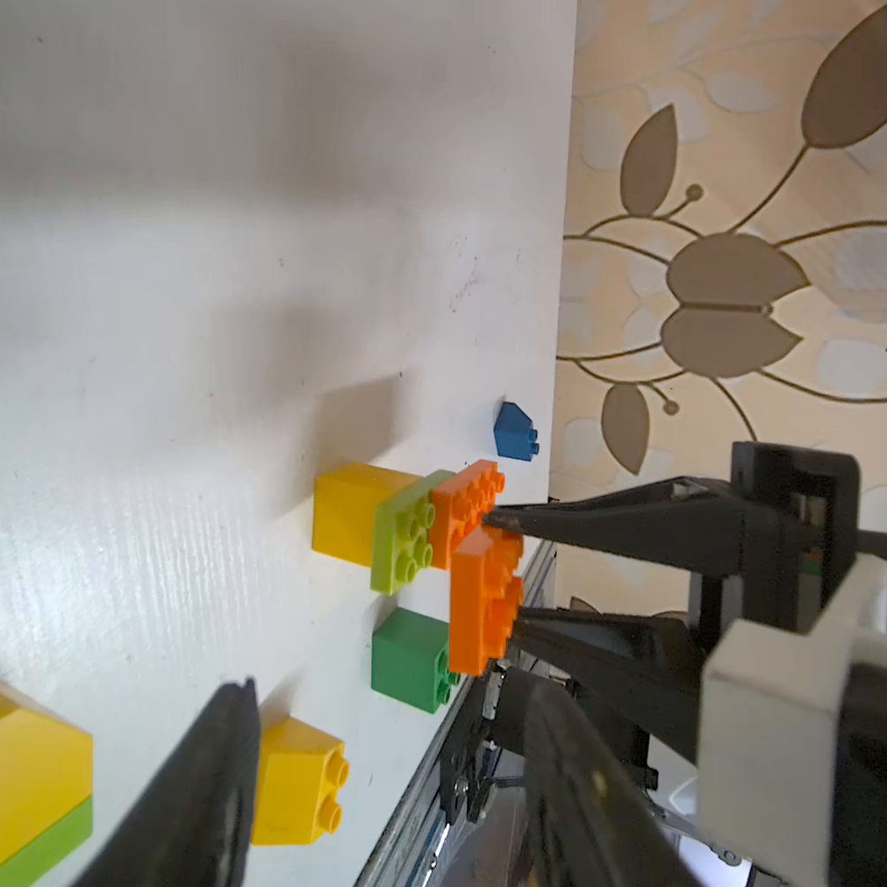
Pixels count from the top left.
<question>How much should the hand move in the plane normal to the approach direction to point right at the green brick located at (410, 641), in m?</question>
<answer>0.009 metres right and 0.170 metres down</answer>
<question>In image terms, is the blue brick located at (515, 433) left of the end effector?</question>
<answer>no</answer>
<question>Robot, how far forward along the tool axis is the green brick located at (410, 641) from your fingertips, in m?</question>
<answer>0.160 metres</answer>
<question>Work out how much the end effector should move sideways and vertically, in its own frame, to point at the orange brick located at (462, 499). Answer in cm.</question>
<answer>2.9 centimetres right and 6.5 centimetres down</answer>
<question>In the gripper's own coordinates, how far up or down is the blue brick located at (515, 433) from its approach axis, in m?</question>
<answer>0.161 metres down</answer>
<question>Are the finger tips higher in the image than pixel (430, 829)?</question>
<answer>yes</answer>
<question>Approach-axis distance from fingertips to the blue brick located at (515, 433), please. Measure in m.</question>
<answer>0.343 metres</answer>
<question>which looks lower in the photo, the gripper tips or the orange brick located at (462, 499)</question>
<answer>the gripper tips</answer>
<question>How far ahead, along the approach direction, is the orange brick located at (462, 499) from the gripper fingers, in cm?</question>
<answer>13.8 centimetres</answer>
